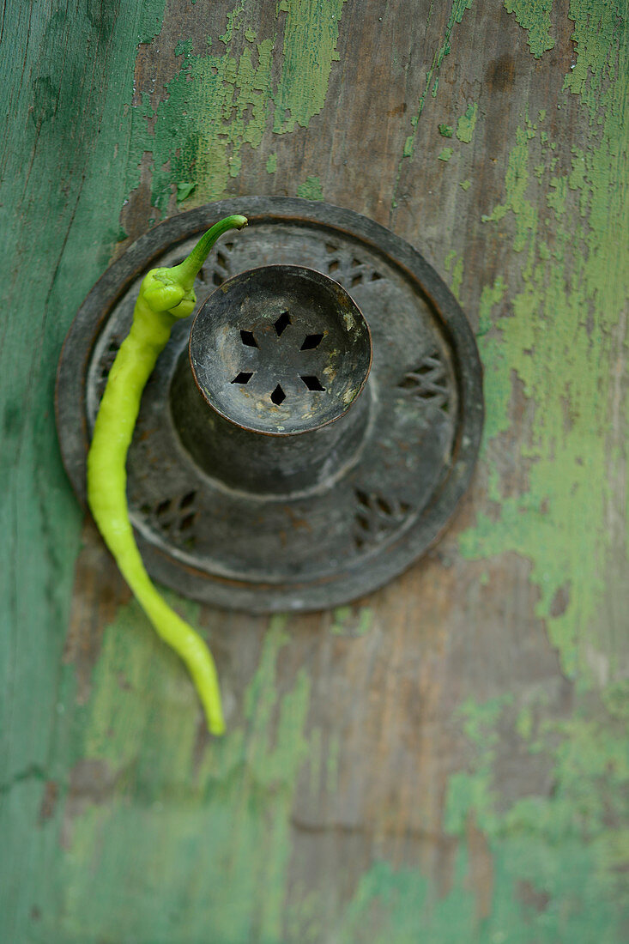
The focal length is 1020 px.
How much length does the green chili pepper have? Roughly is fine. Looks like 14 centimetres.
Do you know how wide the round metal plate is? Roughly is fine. Just about 14 centimetres.
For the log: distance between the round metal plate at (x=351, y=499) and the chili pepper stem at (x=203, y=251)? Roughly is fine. They're about 9 centimetres apart.
